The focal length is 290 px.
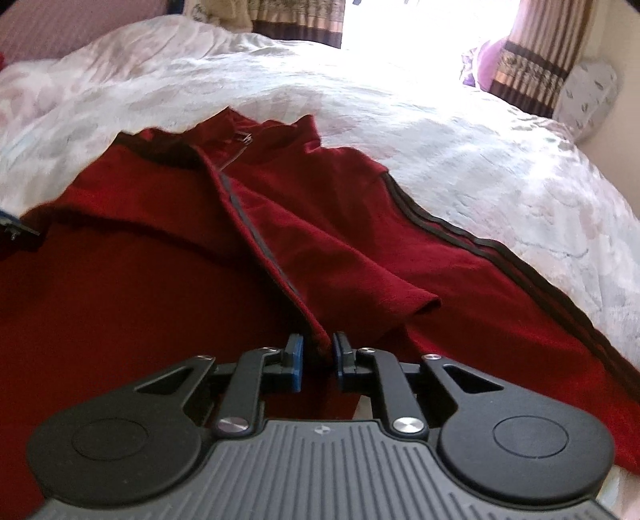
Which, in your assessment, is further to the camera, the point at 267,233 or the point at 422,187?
the point at 422,187

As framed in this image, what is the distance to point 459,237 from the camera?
238 mm

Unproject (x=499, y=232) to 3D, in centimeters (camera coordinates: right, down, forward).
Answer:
(18.4, -3.6, 26.4)

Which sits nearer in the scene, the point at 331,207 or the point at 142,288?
the point at 142,288

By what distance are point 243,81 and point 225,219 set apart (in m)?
0.49

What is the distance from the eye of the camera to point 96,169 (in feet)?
0.80

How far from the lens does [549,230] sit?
290 millimetres

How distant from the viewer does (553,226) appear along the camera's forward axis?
0.30 metres

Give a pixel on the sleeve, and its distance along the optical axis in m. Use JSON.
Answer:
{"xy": [480, 272], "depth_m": 0.200}

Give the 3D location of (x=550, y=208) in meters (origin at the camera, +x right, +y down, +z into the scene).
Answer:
(0.337, -0.086, 0.334)

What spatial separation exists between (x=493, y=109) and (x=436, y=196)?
870 millimetres

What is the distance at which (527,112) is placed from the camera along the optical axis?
1.34 m

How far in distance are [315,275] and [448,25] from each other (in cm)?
250.8

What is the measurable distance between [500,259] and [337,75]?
644 millimetres

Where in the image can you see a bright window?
(404, 24)

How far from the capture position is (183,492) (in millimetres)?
36

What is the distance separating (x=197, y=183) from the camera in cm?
23.9

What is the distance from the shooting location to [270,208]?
20.8cm

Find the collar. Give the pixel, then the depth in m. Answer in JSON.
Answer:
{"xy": [279, 132], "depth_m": 0.305}

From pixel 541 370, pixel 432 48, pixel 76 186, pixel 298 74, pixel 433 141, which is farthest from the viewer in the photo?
pixel 432 48
